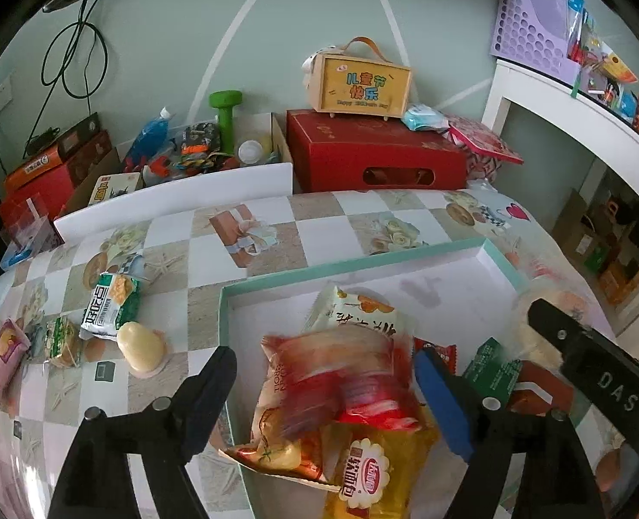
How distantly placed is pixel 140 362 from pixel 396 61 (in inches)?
29.24

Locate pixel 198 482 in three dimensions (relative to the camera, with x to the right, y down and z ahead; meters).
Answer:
(-0.085, 0.150, 0.118)

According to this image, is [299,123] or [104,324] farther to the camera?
[299,123]

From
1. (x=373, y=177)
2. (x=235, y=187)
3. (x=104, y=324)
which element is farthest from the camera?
(x=373, y=177)

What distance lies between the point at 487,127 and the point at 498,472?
80.0 cm

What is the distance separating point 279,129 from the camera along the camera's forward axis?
1.497ft

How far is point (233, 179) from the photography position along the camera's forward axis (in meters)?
0.33

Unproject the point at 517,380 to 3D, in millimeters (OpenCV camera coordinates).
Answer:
(162, 95, 154)

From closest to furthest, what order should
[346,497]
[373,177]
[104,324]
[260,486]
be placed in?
1. [346,497]
2. [260,486]
3. [104,324]
4. [373,177]

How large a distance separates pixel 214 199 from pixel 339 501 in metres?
0.35

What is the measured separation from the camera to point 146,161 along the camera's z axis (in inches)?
17.27

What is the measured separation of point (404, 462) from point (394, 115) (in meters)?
0.61

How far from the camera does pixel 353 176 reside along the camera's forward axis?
42.1 centimetres

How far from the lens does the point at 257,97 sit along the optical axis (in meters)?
0.51

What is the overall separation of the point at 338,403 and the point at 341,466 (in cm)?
4.1

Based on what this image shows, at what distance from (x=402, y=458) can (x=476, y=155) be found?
63.3cm

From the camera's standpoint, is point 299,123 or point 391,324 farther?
point 299,123

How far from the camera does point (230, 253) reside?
264 mm

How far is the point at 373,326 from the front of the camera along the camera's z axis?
0.630 ft

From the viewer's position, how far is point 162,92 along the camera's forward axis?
432 millimetres

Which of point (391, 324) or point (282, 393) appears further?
point (391, 324)

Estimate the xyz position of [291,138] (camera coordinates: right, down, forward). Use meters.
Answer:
(-0.059, -0.250, 0.503)

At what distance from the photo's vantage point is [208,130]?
476 millimetres
